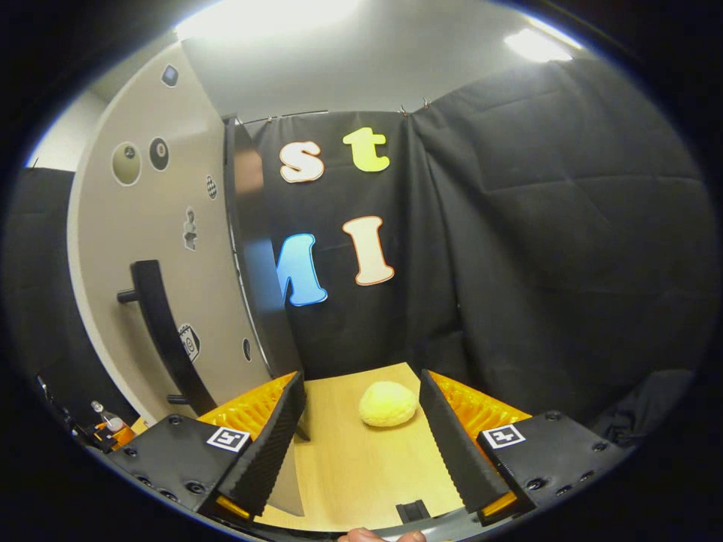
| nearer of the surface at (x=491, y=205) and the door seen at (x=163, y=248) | The door seen at (x=163, y=248). |
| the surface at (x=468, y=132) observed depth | 0.760 m. |
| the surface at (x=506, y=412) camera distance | 0.080 m. |
